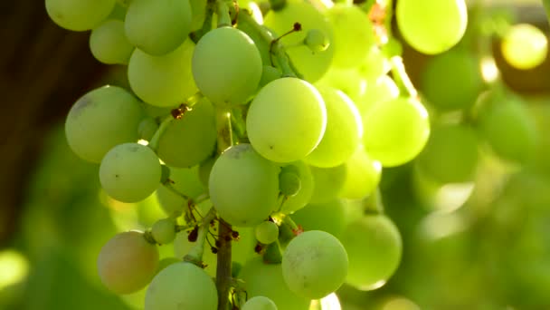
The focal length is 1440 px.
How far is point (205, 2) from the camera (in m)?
0.31
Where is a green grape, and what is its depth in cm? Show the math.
Location: (286, 120)
Edges: (268, 159), (305, 81)
Span in the image = √((305 − 268)² + (159 − 81)²) = 86 px
Real span ≈ 1.7 cm
Depth = focal length × real span ÷ span in the image = 1440 × 1.7 ÷ 86 = 28.5 cm
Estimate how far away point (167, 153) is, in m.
0.32
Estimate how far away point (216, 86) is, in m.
0.29
